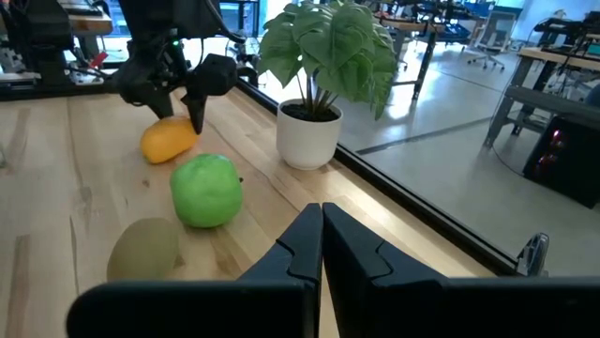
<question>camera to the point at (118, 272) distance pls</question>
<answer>About 234 mm.</answer>
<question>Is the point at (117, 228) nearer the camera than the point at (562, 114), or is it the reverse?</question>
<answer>The point at (117, 228).</answer>
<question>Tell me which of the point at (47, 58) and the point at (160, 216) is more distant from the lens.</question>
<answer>The point at (47, 58).</answer>
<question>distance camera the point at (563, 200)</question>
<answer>About 2078 mm.</answer>
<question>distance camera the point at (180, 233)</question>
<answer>About 324 mm.</answer>
